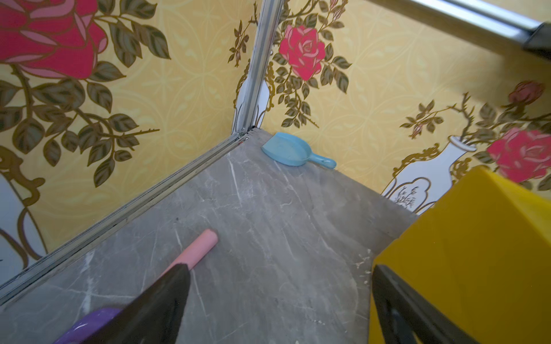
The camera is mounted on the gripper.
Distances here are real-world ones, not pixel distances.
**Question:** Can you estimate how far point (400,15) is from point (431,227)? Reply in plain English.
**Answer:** Straight-line distance, point (431,227) to point (400,15): 407 mm.

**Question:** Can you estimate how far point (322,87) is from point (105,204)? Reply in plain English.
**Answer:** Straight-line distance, point (105,204) to point (322,87): 519 mm.

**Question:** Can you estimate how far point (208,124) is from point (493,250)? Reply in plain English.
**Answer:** Straight-line distance, point (493,250) to point (208,124): 492 mm.

